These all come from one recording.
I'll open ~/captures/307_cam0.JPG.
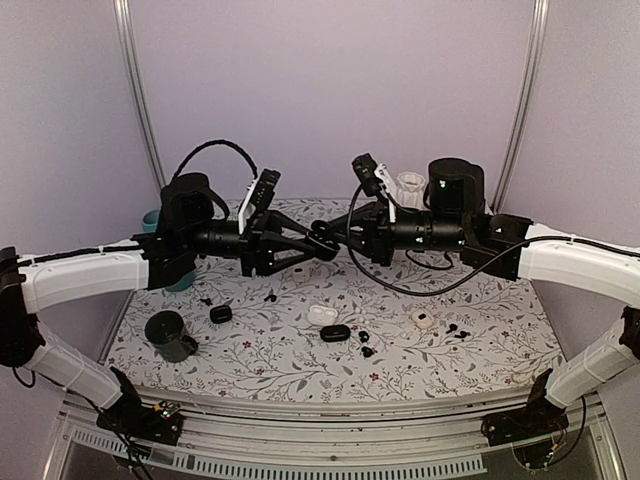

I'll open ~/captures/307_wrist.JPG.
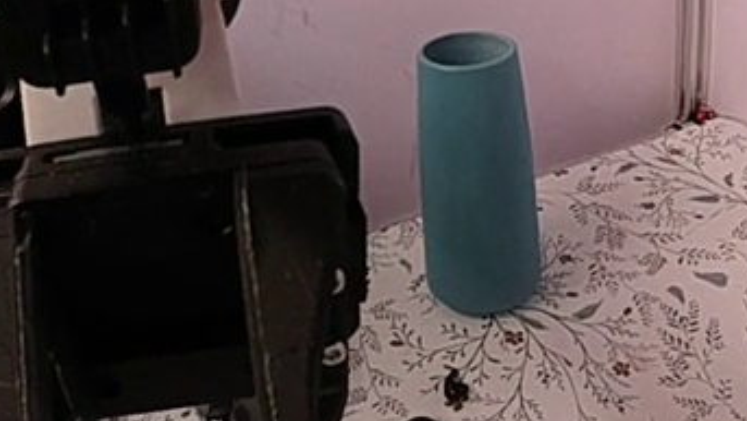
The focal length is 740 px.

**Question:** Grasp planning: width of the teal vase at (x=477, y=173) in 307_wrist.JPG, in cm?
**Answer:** Just about 8.8 centimetres.

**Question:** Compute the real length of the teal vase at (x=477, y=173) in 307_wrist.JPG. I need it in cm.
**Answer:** I'd say 22.4 centimetres.

